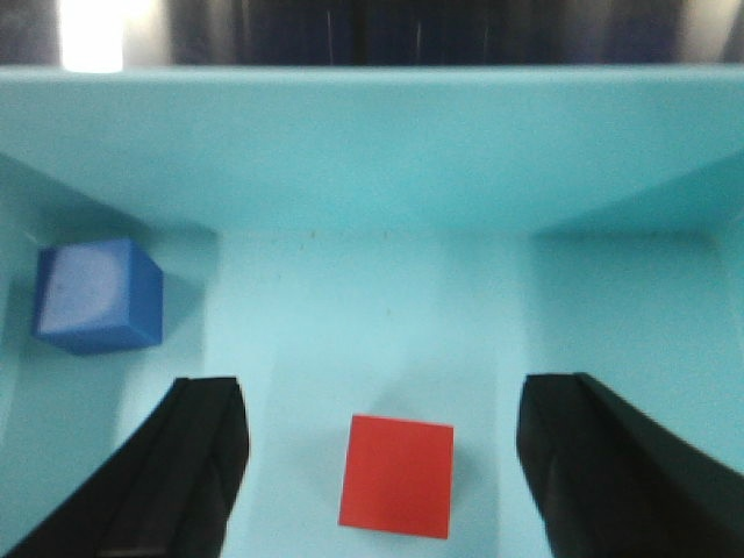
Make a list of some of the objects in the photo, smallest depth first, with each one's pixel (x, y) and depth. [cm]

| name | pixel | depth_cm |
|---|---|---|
| red cube | [398, 479] | 18.9 |
| blue cube | [99, 297] | 21.4 |
| light blue plastic bin | [335, 244] | 26.1 |

